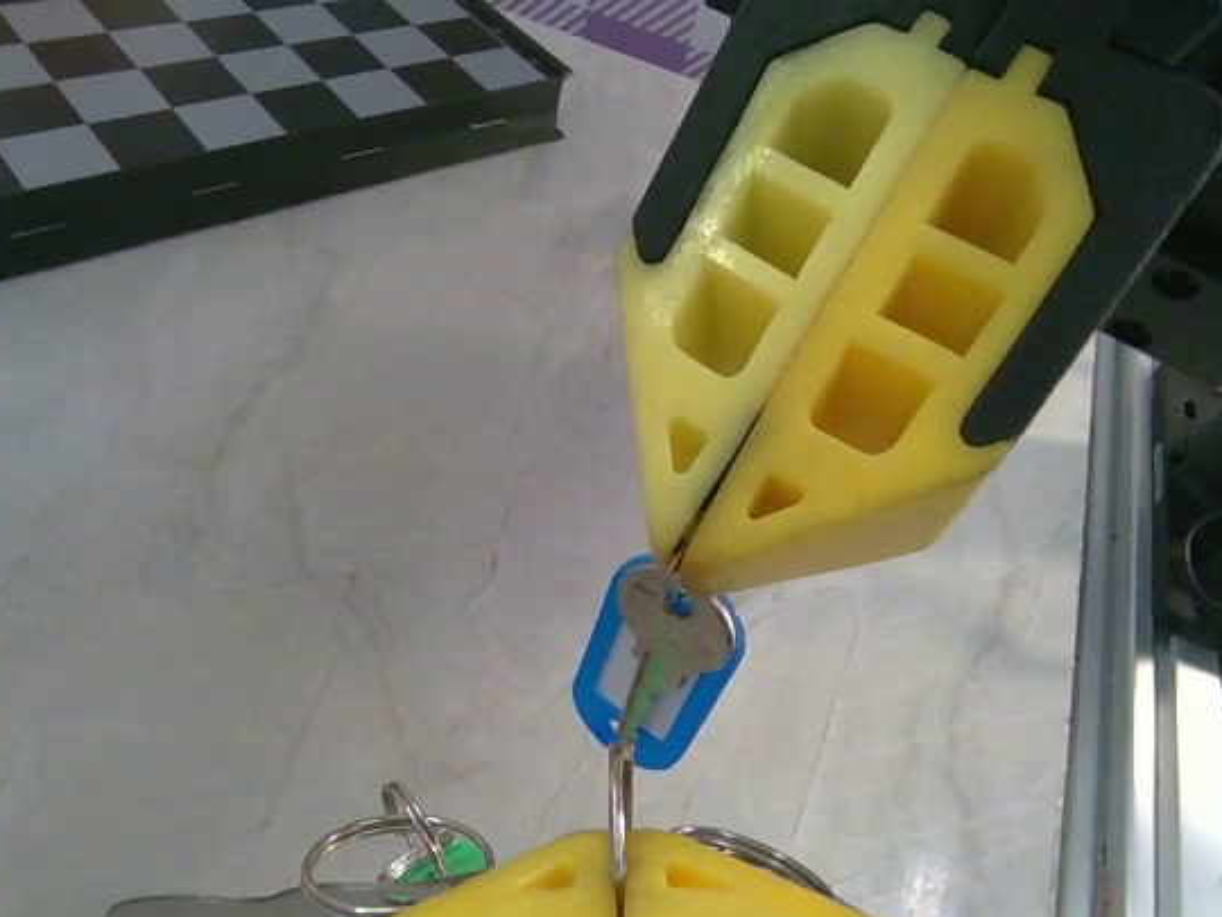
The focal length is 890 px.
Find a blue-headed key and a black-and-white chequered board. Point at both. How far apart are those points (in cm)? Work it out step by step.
Blue-headed key: pixel (664, 650), depth ≈ 12.1 cm
Black-and-white chequered board: pixel (41, 91), depth ≈ 41.9 cm
Offset across the image ≈ 36.3 cm
Depth offset = 41.9 − 12.1 = 29.8 cm
Distance = √(offset across the image² + depth offset²) = √(36.3² + 29.8²) = 47.0 cm
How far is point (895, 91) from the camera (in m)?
0.094
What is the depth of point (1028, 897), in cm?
30.7
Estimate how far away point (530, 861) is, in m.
0.083
